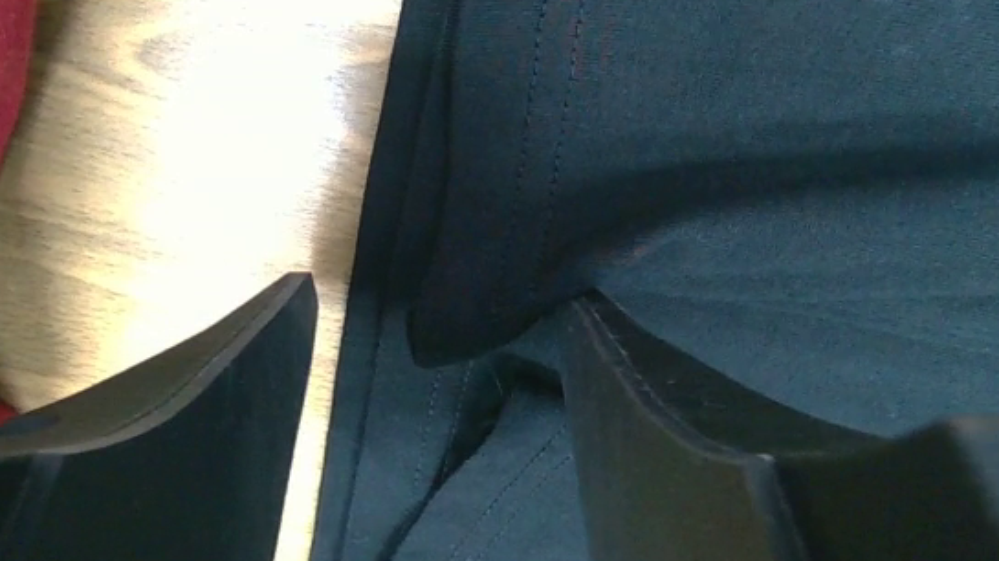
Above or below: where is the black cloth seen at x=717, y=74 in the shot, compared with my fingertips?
above
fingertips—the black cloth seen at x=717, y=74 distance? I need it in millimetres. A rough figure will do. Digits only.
70
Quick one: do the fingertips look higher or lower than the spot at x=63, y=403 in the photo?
higher
